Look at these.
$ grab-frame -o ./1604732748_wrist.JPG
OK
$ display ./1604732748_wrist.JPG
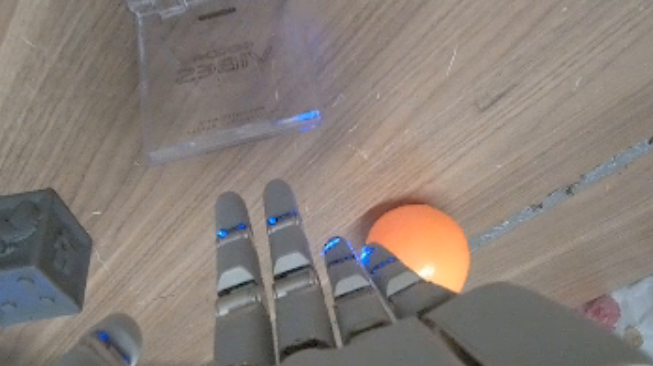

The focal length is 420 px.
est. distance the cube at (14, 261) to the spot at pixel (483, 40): 28 centimetres
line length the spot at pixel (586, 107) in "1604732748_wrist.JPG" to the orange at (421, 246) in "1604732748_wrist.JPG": 13 centimetres
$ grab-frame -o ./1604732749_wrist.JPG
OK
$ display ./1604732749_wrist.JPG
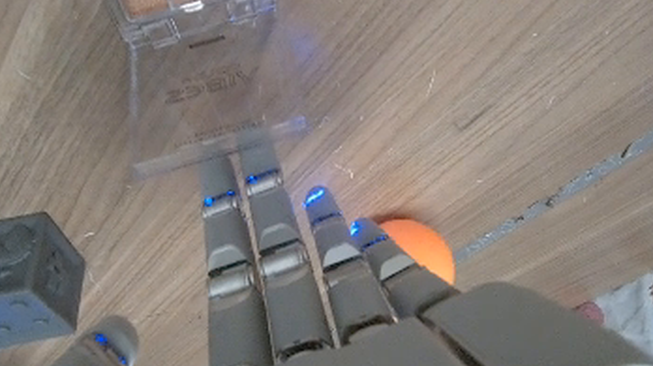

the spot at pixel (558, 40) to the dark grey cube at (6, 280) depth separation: 4 centimetres
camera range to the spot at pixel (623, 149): 34 centimetres
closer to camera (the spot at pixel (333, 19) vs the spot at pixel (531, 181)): the spot at pixel (333, 19)
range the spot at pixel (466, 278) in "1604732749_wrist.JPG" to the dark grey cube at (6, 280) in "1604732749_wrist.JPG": 39 centimetres
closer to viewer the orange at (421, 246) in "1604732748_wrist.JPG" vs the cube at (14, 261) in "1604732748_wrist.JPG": the cube
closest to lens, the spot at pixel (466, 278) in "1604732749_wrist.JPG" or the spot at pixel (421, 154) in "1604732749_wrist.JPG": the spot at pixel (421, 154) in "1604732749_wrist.JPG"
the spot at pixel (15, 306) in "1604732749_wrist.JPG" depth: 22 centimetres
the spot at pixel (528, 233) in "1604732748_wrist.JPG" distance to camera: 40 centimetres
